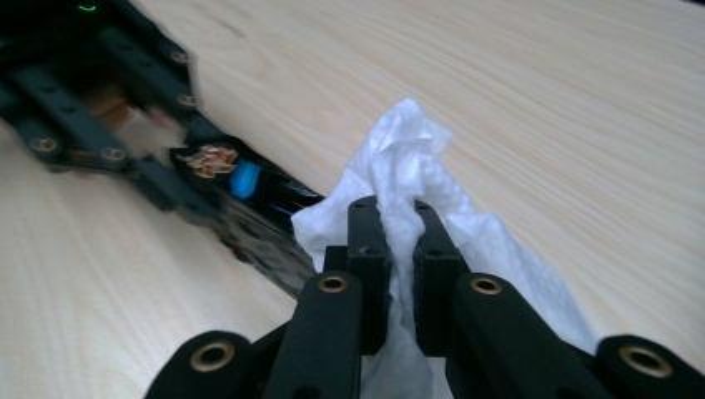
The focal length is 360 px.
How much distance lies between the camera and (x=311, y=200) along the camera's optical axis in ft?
0.412

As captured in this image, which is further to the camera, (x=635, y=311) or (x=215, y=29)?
(x=215, y=29)

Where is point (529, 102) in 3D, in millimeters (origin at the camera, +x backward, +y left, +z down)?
(-261, -129, -70)

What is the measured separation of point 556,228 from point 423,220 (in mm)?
143

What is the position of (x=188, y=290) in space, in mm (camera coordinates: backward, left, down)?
(-179, 81, 45)

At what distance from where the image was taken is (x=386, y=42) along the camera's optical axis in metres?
0.315

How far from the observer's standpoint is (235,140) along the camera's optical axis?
5.89 inches

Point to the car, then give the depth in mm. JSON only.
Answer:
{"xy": [251, 200], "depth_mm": 133}

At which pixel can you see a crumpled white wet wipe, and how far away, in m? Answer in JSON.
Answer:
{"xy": [411, 177], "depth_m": 0.092}

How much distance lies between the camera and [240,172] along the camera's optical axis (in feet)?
0.459

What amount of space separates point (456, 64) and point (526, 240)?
16.6cm

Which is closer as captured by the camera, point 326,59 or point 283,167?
point 283,167

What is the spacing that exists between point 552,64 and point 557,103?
0.052 metres

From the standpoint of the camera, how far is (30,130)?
13.9 centimetres

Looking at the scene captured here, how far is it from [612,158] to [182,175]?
0.246 m

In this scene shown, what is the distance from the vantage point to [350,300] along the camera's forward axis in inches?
2.44

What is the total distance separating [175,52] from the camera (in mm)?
168

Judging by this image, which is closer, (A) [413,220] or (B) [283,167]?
(A) [413,220]

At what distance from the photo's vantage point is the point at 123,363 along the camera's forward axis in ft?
0.523
